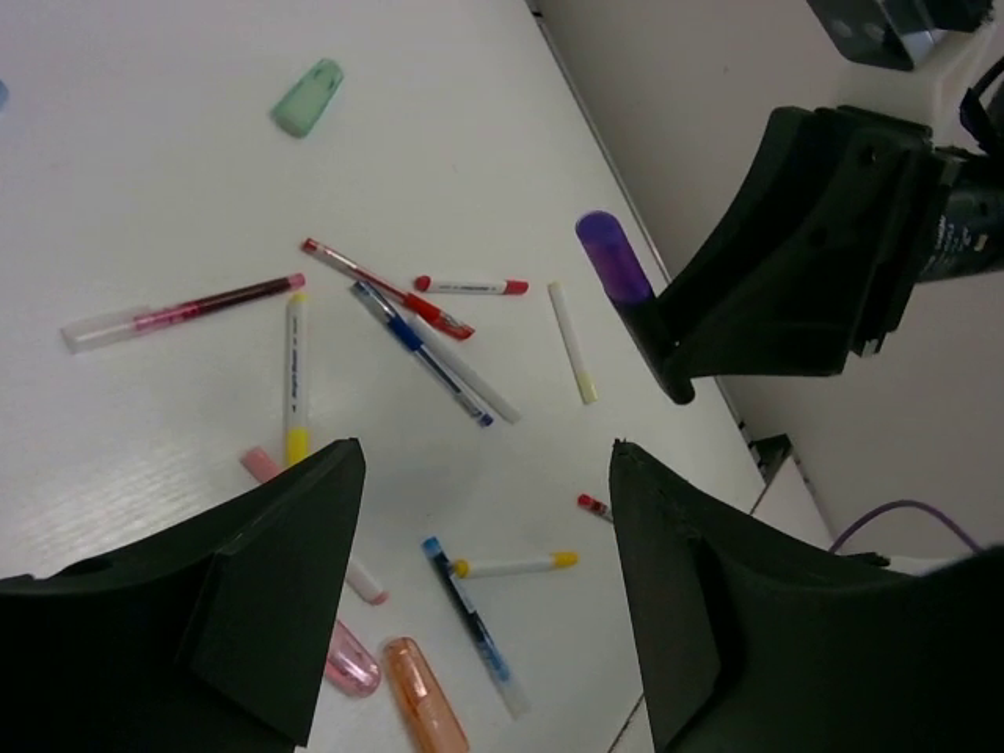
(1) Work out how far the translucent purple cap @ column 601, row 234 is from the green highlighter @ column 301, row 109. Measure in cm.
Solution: About 32.4cm.
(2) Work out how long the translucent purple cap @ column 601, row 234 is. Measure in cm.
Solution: About 3.9cm.
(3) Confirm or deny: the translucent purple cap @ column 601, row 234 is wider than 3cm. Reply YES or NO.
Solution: NO.
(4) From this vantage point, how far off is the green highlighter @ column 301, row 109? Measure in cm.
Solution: About 45.1cm.
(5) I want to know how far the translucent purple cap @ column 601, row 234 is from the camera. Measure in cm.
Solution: About 22.9cm.
